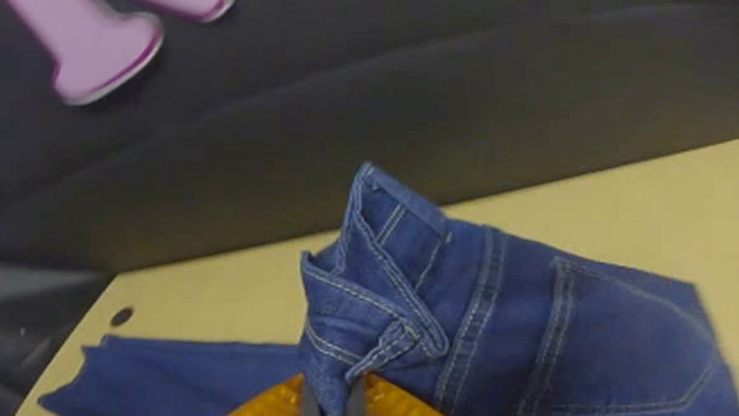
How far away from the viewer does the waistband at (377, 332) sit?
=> 0.138 m
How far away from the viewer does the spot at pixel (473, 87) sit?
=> 0.342 m
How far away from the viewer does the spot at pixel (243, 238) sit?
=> 0.477 m
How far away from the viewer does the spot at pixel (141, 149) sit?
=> 0.379 m
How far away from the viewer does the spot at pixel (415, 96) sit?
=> 0.349 m
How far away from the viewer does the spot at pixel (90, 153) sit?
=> 0.374 m
